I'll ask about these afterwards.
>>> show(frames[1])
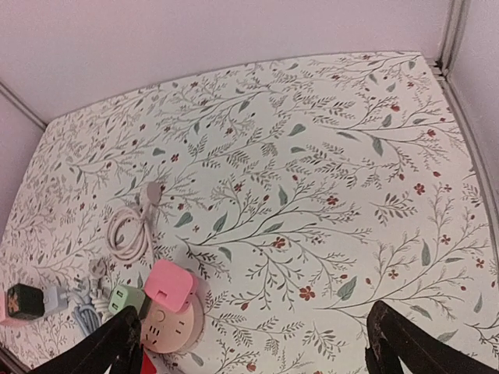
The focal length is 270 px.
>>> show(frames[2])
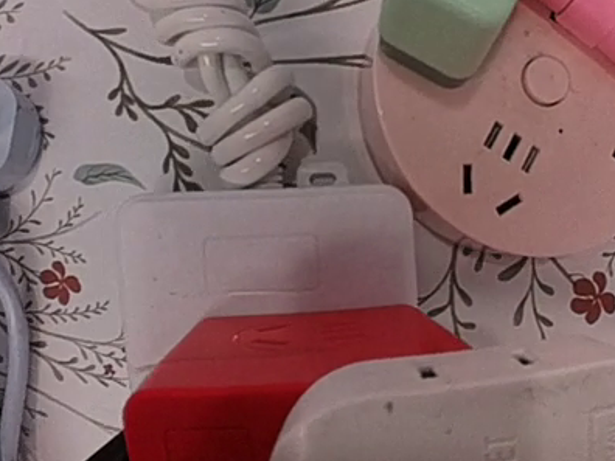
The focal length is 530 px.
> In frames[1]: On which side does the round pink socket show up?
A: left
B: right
A: left
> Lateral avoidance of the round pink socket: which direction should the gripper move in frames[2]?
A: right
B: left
B: left
